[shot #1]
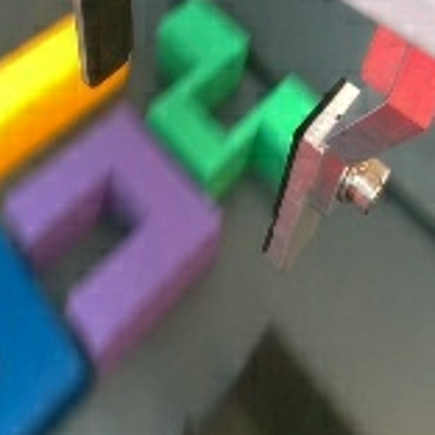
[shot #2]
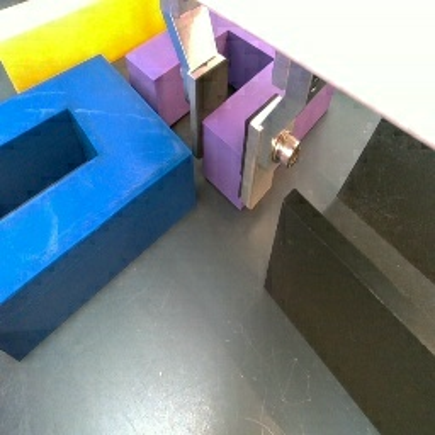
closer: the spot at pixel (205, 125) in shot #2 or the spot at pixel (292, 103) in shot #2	The spot at pixel (292, 103) in shot #2.
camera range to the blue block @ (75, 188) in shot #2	12.0 cm.
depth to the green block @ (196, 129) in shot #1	30.7 cm.
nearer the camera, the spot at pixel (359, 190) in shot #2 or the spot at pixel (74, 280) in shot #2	The spot at pixel (74, 280) in shot #2.
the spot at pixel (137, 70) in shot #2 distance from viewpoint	18.6 cm.
